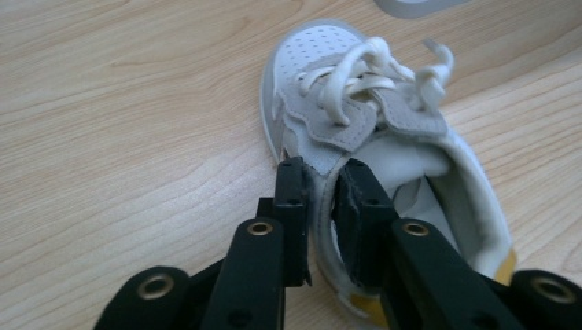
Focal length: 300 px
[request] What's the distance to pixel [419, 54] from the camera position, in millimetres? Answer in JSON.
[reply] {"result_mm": 196}
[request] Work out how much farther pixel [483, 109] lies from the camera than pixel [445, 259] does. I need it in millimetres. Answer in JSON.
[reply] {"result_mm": 117}
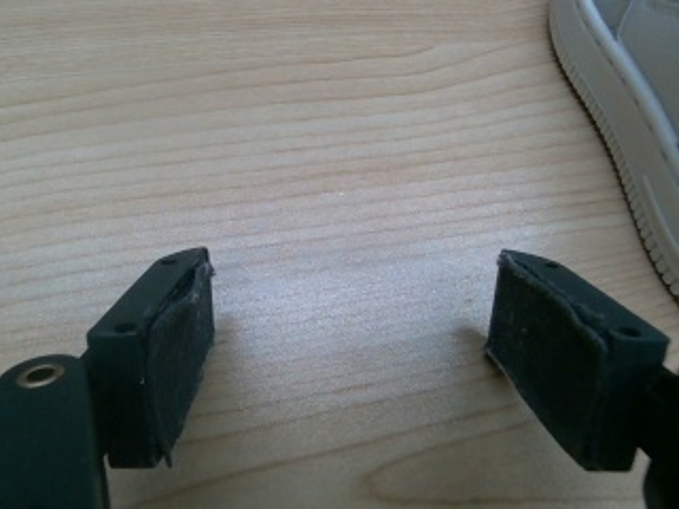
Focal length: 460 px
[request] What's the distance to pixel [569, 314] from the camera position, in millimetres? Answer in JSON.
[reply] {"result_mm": 72}
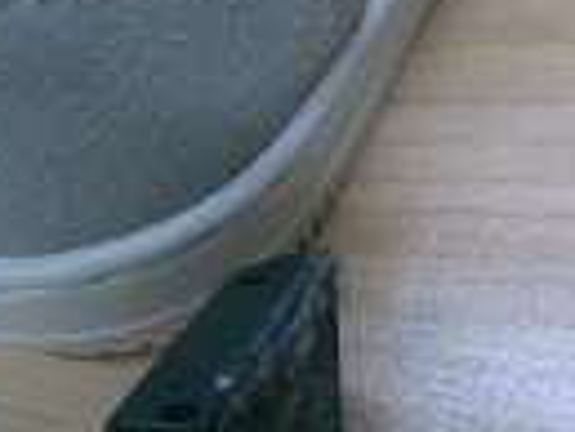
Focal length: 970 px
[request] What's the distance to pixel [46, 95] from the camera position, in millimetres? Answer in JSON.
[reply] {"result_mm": 87}
